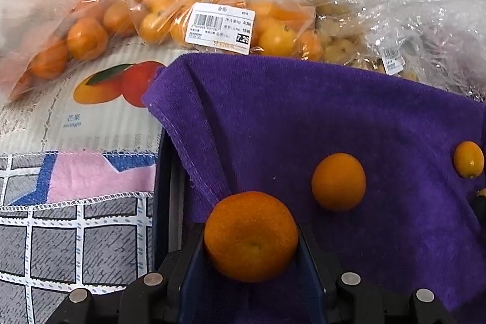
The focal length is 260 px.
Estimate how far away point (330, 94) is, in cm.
17.4
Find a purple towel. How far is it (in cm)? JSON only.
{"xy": [339, 109], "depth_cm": 17.9}
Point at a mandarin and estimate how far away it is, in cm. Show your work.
Location: (251, 236)
Edge pixels: (209, 257), (292, 216)
Span in pixels = √((292 - 209)² + (257 - 216)²) = 93 px
Actual span ≈ 3.7 cm
Distance = focal length · actual span / span in pixels = 260 · 3.7 / 93 = 10.3 cm
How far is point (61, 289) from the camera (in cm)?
10.5
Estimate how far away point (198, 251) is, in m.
0.091
